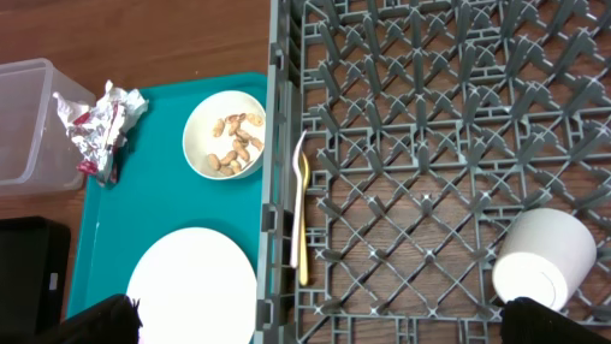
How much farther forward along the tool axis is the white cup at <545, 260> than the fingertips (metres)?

~0.178 m

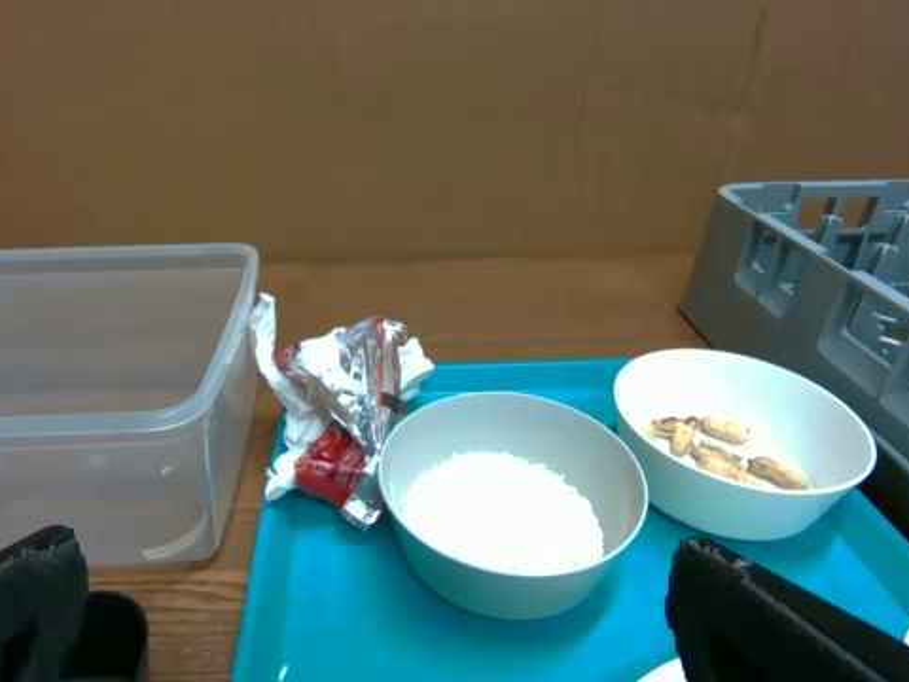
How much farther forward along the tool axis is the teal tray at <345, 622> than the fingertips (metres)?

~0.117 m

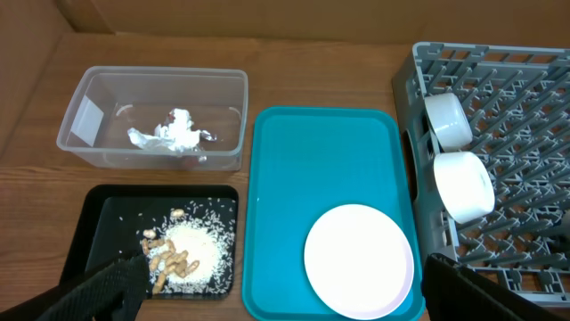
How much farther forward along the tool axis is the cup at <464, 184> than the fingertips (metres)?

~0.294 m

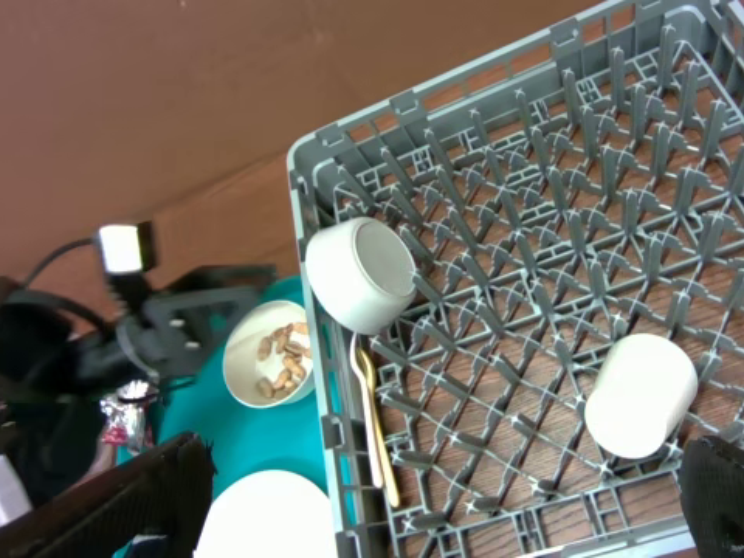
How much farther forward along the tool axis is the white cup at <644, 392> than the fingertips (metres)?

~0.215 m

